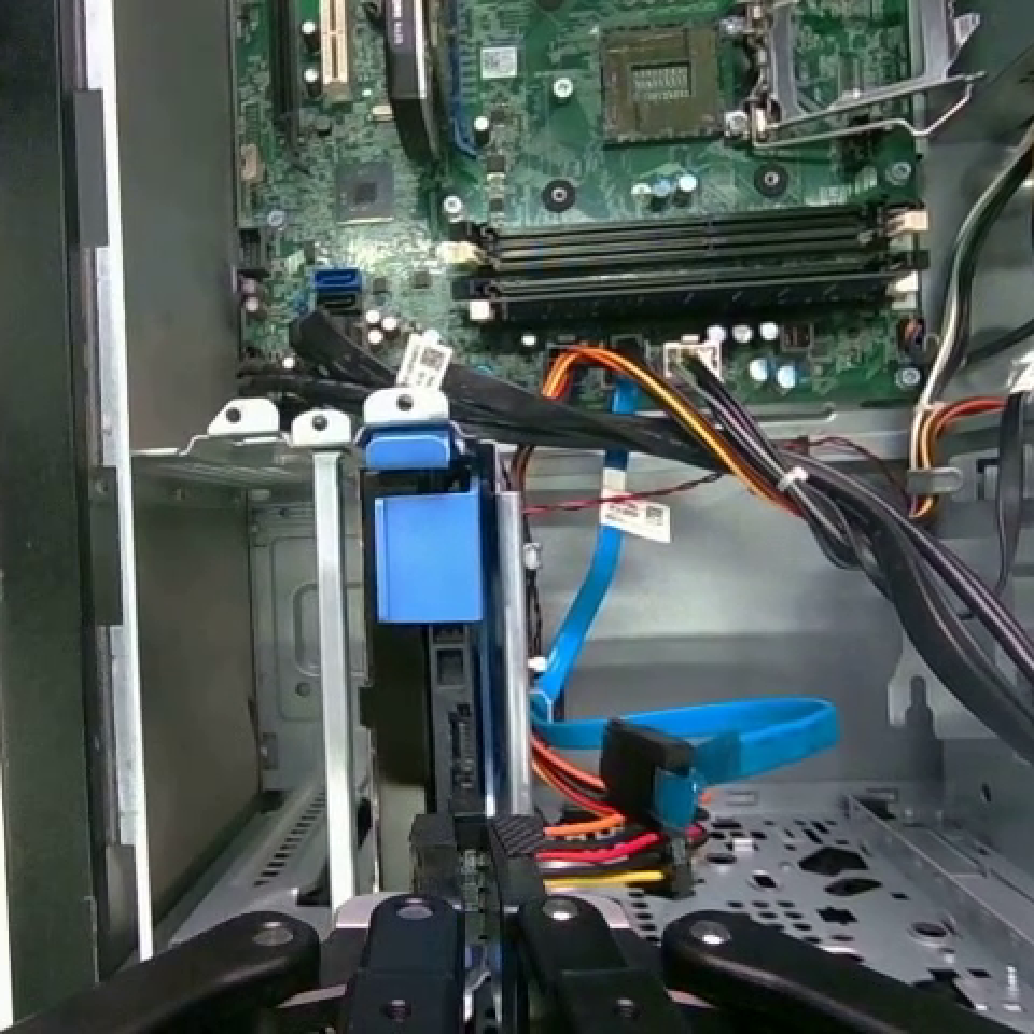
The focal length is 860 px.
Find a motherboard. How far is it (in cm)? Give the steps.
Pixel: (524, 182)
Opposite edges: (240, 202), (916, 202)
Apparent span = 916 - 240 = 676 px
Physical span ≈ 24.0 cm
Distance = focal length · physical span / apparent span = 860 · 24.0 / 676 = 30.5 cm
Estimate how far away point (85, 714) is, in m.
0.167
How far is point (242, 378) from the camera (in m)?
0.304
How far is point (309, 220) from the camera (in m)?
0.320
